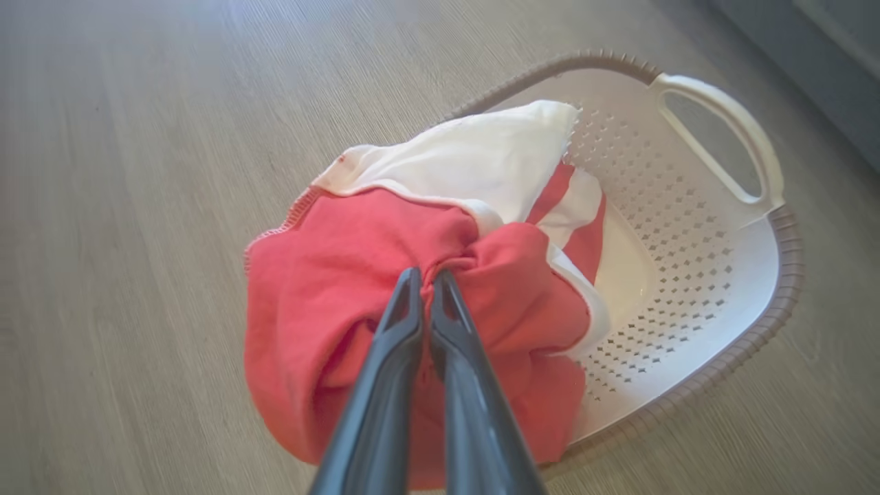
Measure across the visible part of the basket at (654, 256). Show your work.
Real span ≈ 24.5 cm
Endpoints: (584, 54), (701, 392)
Span in the image = √((701 − 584)² + (392 − 54)²) = 358 px
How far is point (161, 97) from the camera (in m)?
0.556
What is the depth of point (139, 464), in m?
0.420
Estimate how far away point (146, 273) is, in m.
0.479
